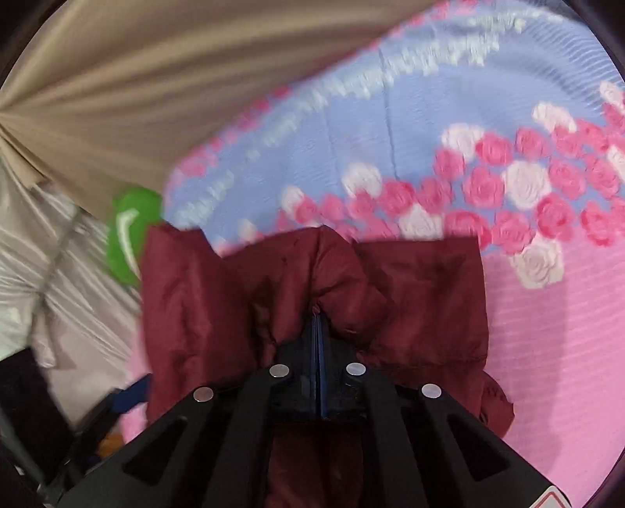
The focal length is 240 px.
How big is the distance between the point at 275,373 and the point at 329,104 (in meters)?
0.297

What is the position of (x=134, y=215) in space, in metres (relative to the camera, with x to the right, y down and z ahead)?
(-0.610, -0.165, 0.660)

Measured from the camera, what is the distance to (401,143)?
0.190 meters

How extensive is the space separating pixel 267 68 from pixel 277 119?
0.106 metres

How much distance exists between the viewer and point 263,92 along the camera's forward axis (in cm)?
37.4

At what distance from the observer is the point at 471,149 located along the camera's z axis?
0.144m

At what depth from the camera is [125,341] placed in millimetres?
731

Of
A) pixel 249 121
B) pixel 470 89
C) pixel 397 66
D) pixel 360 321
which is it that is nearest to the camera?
pixel 360 321

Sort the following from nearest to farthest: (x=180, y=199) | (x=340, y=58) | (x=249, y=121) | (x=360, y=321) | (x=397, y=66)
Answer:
(x=360, y=321), (x=397, y=66), (x=340, y=58), (x=249, y=121), (x=180, y=199)

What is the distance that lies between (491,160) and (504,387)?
0.499 feet

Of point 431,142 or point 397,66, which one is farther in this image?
point 397,66

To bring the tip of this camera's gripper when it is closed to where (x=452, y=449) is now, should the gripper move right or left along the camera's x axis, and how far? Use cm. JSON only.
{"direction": "right", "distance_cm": 3.3}

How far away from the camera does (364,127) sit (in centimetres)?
21.8

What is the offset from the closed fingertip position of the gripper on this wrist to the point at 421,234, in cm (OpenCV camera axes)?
(8.0, -5.8, 3.9)

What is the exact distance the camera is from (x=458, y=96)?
15.6 centimetres

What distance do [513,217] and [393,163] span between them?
114 mm

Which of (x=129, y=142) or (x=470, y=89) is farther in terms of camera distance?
(x=129, y=142)

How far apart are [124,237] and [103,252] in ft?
0.634

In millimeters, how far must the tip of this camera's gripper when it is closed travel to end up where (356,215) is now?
124

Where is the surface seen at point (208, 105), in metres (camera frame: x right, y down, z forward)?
(-0.209, -0.319, 0.383)

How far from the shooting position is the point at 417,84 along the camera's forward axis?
0.187 m

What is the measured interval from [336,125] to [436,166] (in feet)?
0.433

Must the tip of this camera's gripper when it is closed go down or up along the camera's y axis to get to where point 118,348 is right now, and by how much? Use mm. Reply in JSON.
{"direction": "down", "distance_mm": 303}

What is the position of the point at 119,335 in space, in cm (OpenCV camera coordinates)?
(-77.2, 28.9, 71.7)

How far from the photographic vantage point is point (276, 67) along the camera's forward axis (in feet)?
1.030

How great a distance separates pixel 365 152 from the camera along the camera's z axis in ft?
0.704

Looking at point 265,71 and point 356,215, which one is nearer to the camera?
point 356,215
